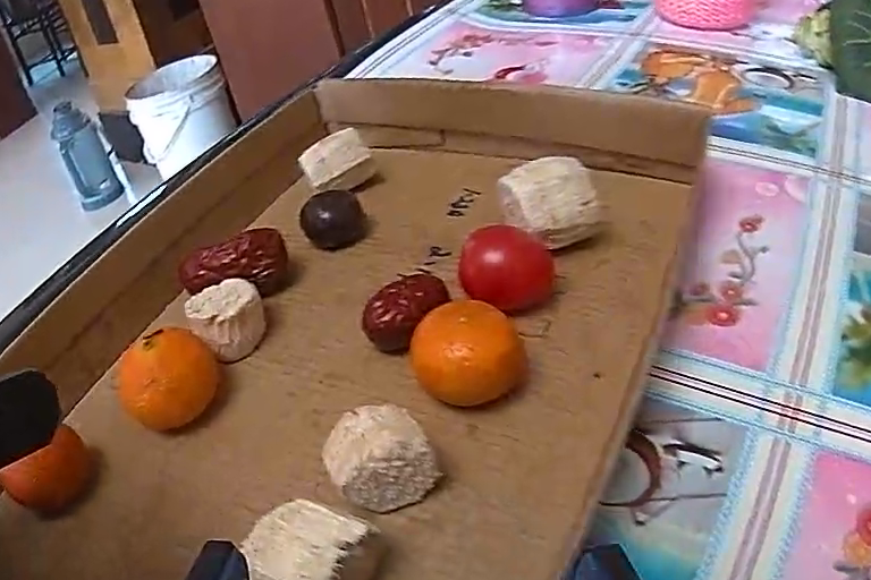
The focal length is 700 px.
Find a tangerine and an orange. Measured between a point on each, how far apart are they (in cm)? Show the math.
Tangerine: at (51, 479), depth ≈ 20.6 cm
Orange: at (466, 351), depth ≈ 20.0 cm
Offset across the image ≈ 14.0 cm
Depth offset = 20.6 - 20.0 = 0.6 cm
Straight-line distance = √(offset across the image² + depth offset²) = √(14.0² + 0.6²) = 14.0 cm
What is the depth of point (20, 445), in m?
0.141
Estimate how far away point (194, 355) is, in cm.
22.3
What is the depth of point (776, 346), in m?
0.212
